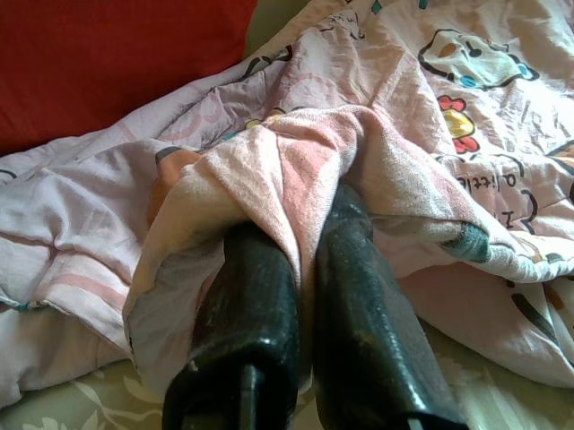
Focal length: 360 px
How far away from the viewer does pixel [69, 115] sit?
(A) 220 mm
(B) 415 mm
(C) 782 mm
(B)
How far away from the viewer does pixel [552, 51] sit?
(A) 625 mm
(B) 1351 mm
(A)
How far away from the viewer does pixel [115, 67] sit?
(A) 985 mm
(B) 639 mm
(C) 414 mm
(C)
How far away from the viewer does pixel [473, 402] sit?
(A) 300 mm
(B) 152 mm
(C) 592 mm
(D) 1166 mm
(A)
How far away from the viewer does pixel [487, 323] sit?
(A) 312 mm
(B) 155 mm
(A)
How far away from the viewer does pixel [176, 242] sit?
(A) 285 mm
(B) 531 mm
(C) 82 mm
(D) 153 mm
(C)
